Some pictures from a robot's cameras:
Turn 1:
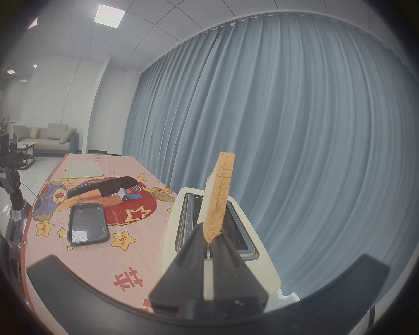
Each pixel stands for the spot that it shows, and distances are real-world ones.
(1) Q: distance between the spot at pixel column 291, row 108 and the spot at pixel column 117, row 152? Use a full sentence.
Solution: The distance from the spot at pixel column 291, row 108 to the spot at pixel column 117, row 152 is 162 in.
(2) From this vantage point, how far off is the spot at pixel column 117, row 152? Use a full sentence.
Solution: The spot at pixel column 117, row 152 has a depth from the camera of 114 in.
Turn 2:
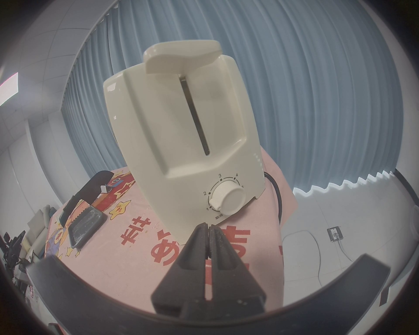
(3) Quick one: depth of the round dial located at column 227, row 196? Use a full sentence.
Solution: Relative to the camera, the round dial located at column 227, row 196 sits at a depth of 3 in.
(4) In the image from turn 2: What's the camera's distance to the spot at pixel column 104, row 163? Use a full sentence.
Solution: The range from the camera to the spot at pixel column 104, row 163 is 61 in.
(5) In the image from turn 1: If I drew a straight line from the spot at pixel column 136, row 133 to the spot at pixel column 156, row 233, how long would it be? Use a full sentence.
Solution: The Euclidean distance from the spot at pixel column 136, row 133 to the spot at pixel column 156, row 233 measures 102 in.
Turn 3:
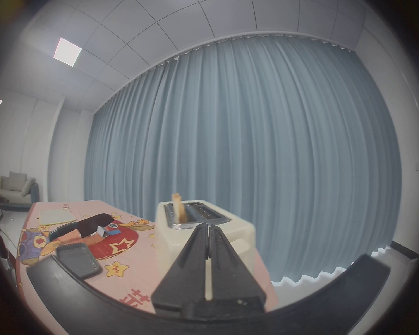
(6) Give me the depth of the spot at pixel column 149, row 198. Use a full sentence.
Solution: Seen from the camera, the spot at pixel column 149, row 198 lies at a depth of 41 in.
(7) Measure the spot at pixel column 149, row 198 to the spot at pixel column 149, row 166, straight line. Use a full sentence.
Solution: The Euclidean distance from the spot at pixel column 149, row 198 to the spot at pixel column 149, row 166 measures 13 in.
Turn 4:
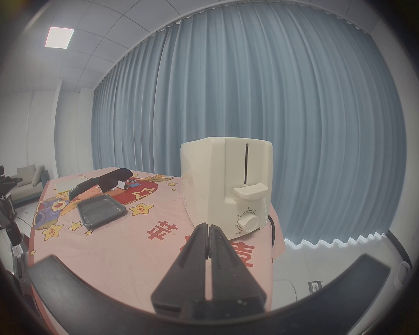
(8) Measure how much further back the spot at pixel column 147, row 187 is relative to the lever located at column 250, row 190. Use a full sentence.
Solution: Relative to the camera, the spot at pixel column 147, row 187 is deeper than the lever located at column 250, row 190 by 10 in.
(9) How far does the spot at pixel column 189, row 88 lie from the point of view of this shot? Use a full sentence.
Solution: The distance from the camera to the spot at pixel column 189, row 88 is 35 in.
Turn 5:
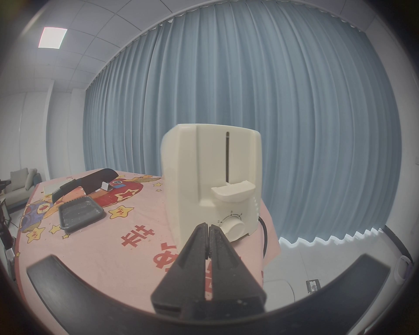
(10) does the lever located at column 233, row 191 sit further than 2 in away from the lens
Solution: yes
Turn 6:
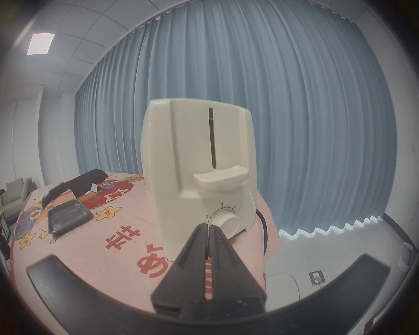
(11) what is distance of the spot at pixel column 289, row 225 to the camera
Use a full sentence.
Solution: Judging by eye, the spot at pixel column 289, row 225 is 34 in from the camera.
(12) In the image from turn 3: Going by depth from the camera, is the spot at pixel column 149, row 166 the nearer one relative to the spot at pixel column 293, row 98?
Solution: no
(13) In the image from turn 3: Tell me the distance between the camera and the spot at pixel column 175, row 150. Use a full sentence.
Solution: The distance from the camera to the spot at pixel column 175, row 150 comes out to 38 in.
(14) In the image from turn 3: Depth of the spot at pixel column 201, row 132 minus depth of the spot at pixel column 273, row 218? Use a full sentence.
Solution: From the camera, the spot at pixel column 201, row 132 is more distant than the spot at pixel column 273, row 218 by 9 in.
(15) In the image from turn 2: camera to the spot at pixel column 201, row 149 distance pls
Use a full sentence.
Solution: The image puts the spot at pixel column 201, row 149 at a depth of 3 in.
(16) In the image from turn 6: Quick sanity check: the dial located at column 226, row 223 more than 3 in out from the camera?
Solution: yes
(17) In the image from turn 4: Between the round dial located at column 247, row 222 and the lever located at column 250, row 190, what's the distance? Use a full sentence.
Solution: The lever located at column 250, row 190 lies at a distance from the round dial located at column 247, row 222 of about 2 in.
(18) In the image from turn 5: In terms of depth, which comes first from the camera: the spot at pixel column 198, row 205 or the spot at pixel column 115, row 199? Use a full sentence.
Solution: The nearer to the camera, of the spot at pixel column 198, row 205 and the spot at pixel column 115, row 199, is the spot at pixel column 198, row 205.
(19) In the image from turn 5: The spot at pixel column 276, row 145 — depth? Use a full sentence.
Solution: From the lens, the spot at pixel column 276, row 145 is about 31 in away.
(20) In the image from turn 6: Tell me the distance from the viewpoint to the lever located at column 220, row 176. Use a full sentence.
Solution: The depth at the lever located at column 220, row 176 is 4 in.
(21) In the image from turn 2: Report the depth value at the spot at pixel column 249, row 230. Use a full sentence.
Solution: The distance from the camera to the spot at pixel column 249, row 230 is 4 in.
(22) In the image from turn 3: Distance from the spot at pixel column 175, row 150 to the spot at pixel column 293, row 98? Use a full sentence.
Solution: The vector from the spot at pixel column 293, row 98 to the spot at pixel column 175, row 150 has a length of 41 in.
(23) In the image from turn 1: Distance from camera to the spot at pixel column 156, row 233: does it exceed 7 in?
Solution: yes
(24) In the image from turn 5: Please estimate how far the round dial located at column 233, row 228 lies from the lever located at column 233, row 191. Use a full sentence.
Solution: A straight line from the round dial located at column 233, row 228 to the lever located at column 233, row 191 would be 2 in long.
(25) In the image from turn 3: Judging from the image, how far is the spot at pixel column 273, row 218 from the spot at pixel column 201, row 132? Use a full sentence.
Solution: From the spot at pixel column 273, row 218 to the spot at pixel column 201, row 132 it is 34 in.
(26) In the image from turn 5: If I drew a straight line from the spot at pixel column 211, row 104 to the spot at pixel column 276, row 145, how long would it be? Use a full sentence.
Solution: A string stretched from the spot at pixel column 211, row 104 to the spot at pixel column 276, row 145 would measure 24 in.
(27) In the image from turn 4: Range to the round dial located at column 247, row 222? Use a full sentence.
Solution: Looking through the camera, the round dial located at column 247, row 222 is about 6 in away.
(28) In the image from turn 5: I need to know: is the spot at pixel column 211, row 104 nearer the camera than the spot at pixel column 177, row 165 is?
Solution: no
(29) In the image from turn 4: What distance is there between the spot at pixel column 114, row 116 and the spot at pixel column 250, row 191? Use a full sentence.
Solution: The distance of the spot at pixel column 114, row 116 from the spot at pixel column 250, row 191 is about 94 in.
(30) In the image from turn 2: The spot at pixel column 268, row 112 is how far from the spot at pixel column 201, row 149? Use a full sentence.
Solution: The distance of the spot at pixel column 201, row 149 from the spot at pixel column 268, row 112 is about 32 in.
